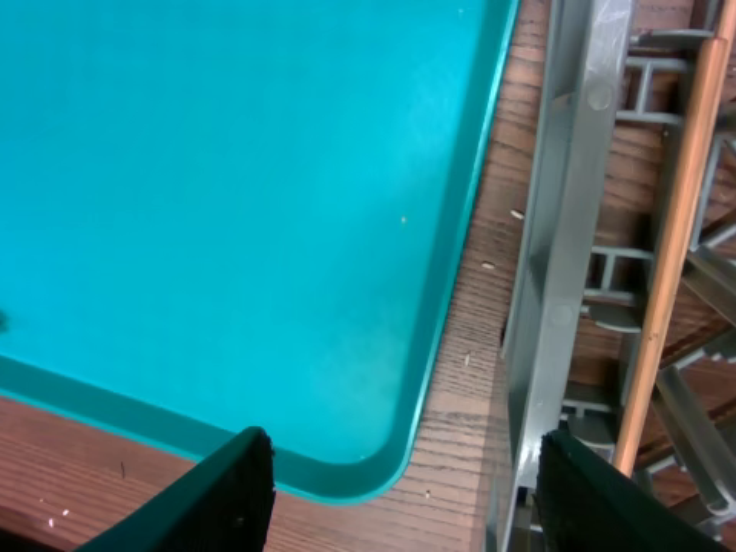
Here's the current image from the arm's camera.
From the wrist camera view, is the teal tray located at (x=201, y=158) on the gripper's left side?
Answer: yes
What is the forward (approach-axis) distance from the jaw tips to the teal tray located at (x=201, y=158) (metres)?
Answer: 0.173 m
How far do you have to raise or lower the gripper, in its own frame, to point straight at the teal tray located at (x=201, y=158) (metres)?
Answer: up by 0.022 m
